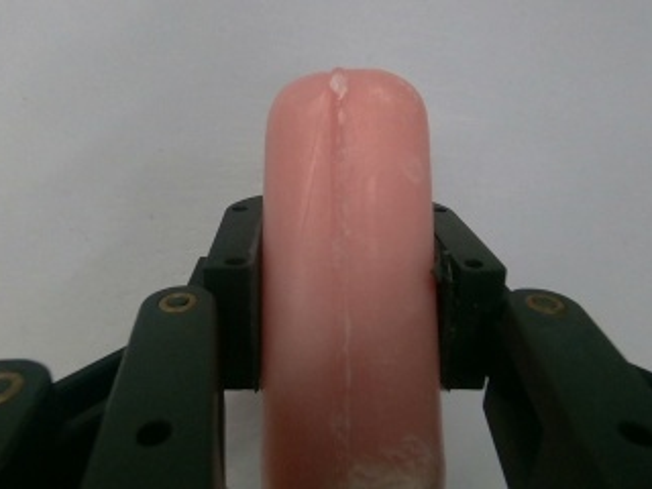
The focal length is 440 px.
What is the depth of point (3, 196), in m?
0.133
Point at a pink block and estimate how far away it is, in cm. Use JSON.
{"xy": [351, 361], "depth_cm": 7.6}
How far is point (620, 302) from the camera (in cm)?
13.3
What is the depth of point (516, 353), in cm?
6.8
